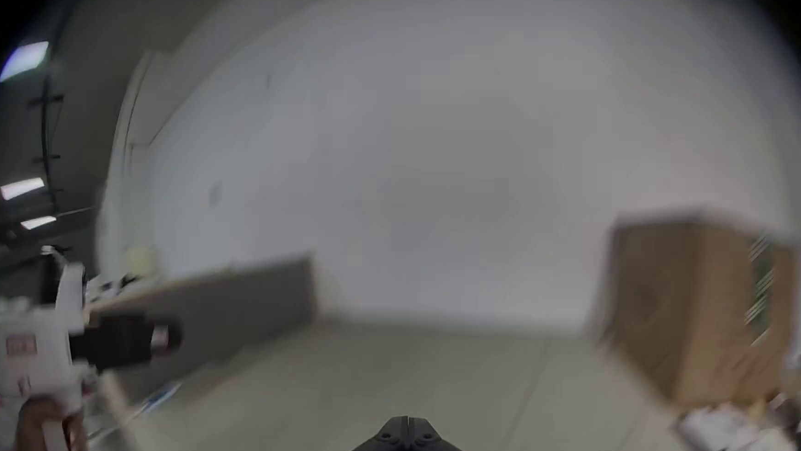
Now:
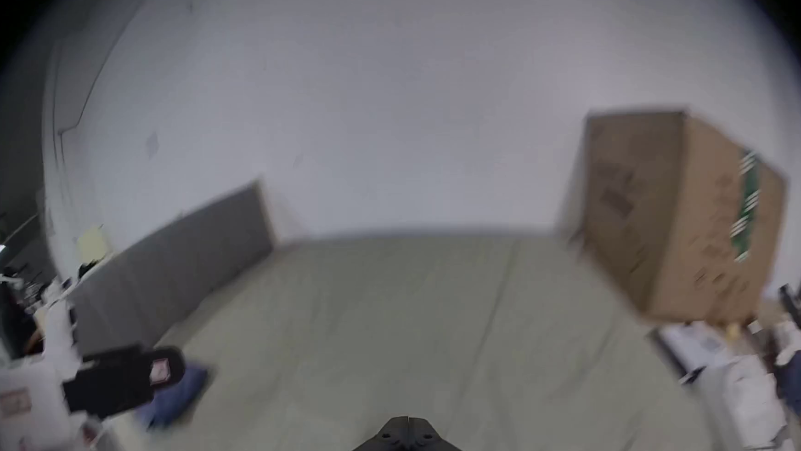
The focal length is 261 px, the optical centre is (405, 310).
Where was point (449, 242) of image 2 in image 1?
[484, 336]
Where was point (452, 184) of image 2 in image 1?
[492, 280]
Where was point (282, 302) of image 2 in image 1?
[319, 372]
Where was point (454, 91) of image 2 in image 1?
[499, 191]
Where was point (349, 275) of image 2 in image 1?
[386, 358]
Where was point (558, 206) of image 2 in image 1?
[590, 304]
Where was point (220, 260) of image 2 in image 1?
[264, 318]
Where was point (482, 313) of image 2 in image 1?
[512, 408]
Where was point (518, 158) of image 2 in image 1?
[554, 258]
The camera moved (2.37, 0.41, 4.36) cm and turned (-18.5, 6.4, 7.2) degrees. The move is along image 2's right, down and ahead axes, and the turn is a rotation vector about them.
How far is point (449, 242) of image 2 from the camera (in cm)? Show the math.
In image 1: (484, 336)
Lens distortion: small
With the camera's turn undone = (484, 336) rotated by (18.5, -6.4, -7.2) degrees = (452, 243)
Parallax in x = 452 - 449 = 3 px, too small to triangulate
Depth by eye ≈ 96.9 cm
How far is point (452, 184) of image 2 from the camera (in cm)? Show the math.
In image 1: (492, 280)
Lens distortion: too large to triangulate
Depth by eye ≈ 97.9 cm
